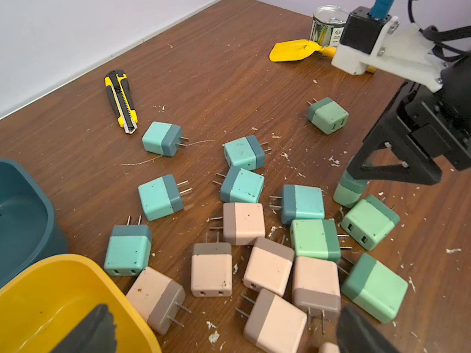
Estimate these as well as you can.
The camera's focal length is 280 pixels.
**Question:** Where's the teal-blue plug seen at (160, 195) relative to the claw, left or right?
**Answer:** left

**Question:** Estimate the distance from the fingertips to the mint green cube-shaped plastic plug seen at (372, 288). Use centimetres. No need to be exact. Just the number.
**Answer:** 23

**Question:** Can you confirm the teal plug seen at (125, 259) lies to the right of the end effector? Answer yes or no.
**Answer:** no

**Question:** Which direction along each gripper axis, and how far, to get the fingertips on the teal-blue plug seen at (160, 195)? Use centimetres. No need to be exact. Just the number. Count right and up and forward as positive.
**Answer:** [-7, -10, 21]

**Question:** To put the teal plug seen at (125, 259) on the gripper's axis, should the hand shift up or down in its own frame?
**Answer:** down

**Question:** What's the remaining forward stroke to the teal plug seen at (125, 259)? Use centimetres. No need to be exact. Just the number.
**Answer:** 14

